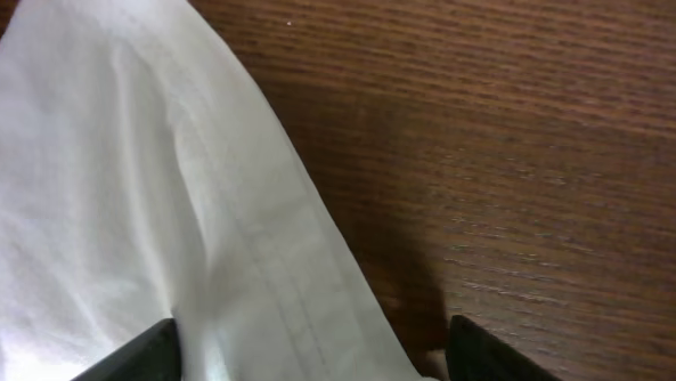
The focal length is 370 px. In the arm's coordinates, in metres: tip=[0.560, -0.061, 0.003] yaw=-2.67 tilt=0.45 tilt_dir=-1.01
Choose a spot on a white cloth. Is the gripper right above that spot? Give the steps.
White cloth: pixel (139, 216)
Where the gripper would land: (314, 333)
Gap right in the picture ≈ -0.047 m
Gap up in the picture ≈ 0.031 m
Picture right, in the arm's axes = (cos(yaw), sin(yaw)) = (cos(-2.67), sin(-2.67)) = (-0.891, -0.454)
Picture up, in the arm's axes = (-sin(yaw), cos(yaw)) = (0.454, -0.891)
Move = gap right × picture right + gap up × picture up = -0.047 × (-0.891, -0.454) + 0.031 × (0.454, -0.891) = (0.056, -0.006) m
Goal = tip + move = (0.560, -0.061) + (0.056, -0.006) = (0.616, -0.067) m
Distance to move = √(0.056² + (-0.006)²) = 0.056 m
Lined up (within 0.02 m)? 0.056 ≥ 0.02, so no
